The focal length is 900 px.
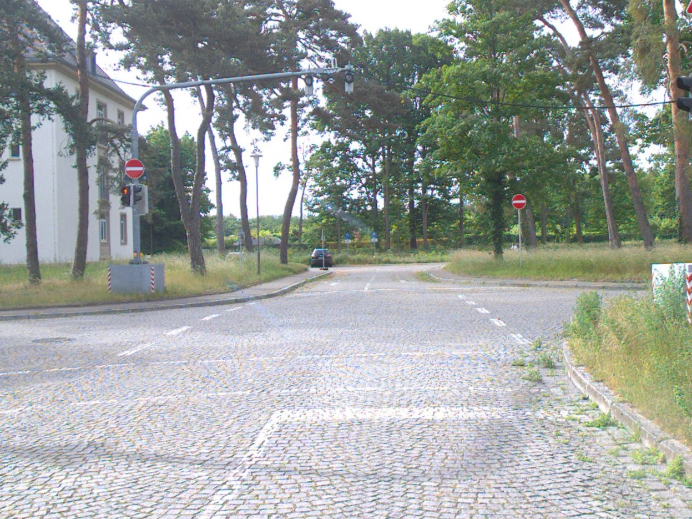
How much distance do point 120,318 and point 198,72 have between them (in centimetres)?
1097

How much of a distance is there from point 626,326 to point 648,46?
26045 mm

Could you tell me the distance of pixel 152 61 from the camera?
29.8 meters

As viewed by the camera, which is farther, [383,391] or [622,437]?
[383,391]

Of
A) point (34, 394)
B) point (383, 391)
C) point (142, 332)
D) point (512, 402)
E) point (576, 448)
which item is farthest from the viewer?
point (142, 332)

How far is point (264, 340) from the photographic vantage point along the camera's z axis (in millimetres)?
15188

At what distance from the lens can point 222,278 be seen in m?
34.9

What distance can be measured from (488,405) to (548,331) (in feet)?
22.7

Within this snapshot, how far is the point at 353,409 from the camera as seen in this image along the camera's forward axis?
27.6 feet

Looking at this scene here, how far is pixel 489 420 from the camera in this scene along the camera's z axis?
7.81 meters

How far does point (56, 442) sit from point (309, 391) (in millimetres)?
2731

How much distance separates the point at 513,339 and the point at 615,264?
1969 cm

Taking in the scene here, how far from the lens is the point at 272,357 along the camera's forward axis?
12654 millimetres

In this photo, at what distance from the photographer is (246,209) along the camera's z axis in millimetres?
64647

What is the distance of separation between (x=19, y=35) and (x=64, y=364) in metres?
17.9

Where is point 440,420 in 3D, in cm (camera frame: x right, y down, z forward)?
(82, 133, 776)

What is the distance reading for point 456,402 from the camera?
8689 mm

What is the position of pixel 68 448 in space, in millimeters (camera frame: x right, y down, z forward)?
(-2233, 1458, 7468)

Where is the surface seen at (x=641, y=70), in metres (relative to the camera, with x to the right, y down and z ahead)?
(11.27, -6.87, 33.37)

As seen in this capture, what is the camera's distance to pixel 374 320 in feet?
59.4

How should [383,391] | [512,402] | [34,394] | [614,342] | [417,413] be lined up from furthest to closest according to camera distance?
[34,394], [614,342], [383,391], [512,402], [417,413]

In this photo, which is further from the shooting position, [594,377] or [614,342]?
[614,342]

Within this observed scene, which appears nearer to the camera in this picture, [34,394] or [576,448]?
[576,448]
